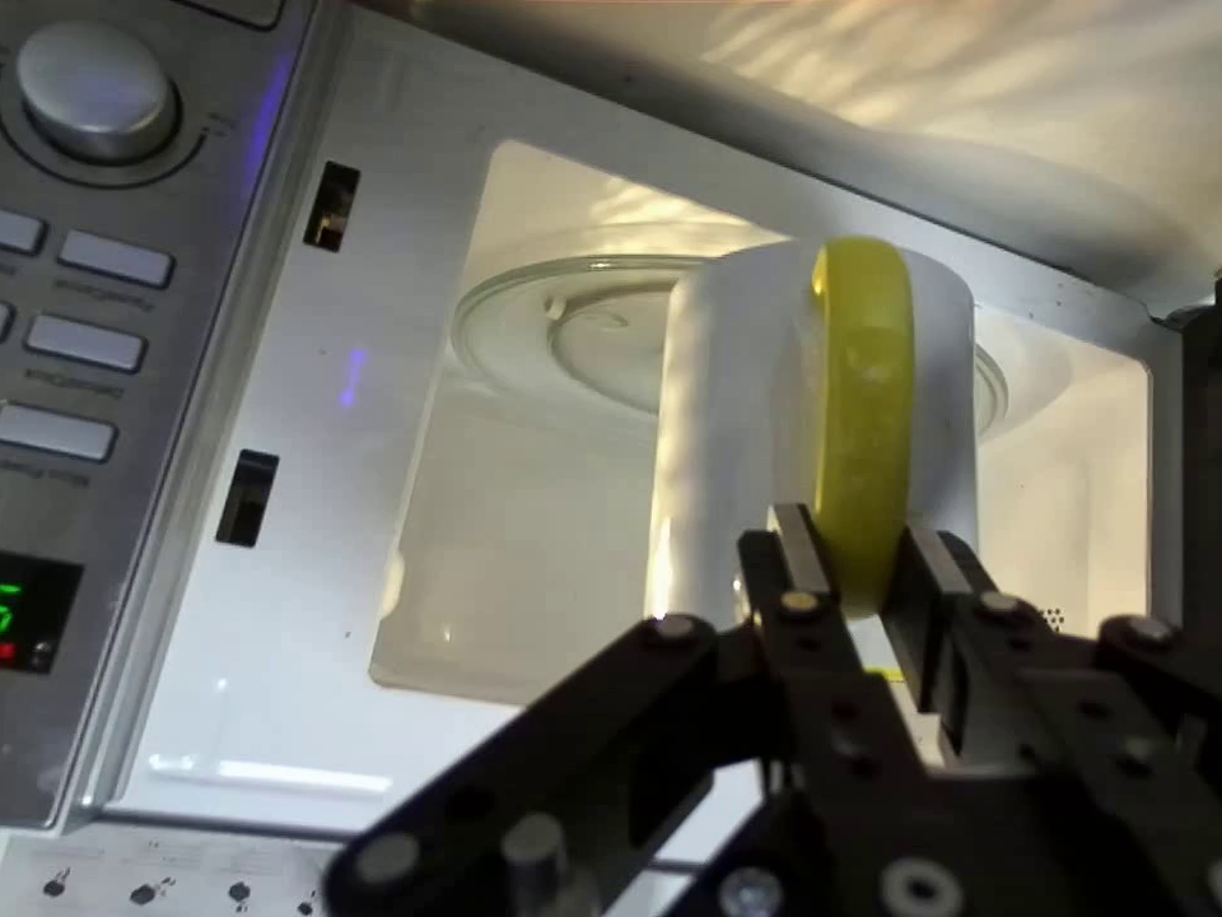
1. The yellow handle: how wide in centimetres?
1.6 centimetres
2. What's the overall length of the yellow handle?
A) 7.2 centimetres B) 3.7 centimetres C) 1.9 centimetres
A) 7.2 centimetres
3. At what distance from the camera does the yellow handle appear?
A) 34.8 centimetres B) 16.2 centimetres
B) 16.2 centimetres
